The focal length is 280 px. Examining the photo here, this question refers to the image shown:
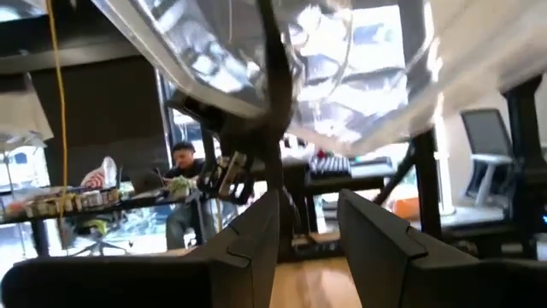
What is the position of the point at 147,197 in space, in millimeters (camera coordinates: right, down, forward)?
(-963, 301, 2066)

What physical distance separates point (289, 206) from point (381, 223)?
2.008 ft

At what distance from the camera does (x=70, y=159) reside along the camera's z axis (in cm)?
331.3

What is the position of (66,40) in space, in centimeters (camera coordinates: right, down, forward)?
(-262.3, -145.7, 341.9)

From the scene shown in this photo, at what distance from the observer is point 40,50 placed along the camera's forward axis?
3.417 m

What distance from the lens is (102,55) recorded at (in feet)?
11.250

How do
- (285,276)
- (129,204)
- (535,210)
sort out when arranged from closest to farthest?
(285,276), (535,210), (129,204)

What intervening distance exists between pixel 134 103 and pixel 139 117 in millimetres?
201

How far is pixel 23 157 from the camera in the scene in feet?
11.238

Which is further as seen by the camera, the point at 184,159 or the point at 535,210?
the point at 184,159

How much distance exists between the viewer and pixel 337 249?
68.1 cm

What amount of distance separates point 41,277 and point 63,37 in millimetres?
4539

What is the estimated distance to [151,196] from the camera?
208.0 centimetres

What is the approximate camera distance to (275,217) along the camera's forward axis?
0.089 m

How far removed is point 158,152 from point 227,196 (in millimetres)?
3370

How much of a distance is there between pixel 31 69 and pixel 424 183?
178.28 inches

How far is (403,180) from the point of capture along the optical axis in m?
0.689

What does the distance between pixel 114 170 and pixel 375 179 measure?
10.338ft

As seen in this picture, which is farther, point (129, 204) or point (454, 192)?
point (454, 192)

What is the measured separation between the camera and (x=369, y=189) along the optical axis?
1.043m

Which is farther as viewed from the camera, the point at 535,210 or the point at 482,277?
the point at 535,210

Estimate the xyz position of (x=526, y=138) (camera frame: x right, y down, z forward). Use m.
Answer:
(0.730, -0.055, 0.796)

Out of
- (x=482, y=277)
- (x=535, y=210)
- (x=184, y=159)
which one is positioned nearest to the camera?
(x=482, y=277)
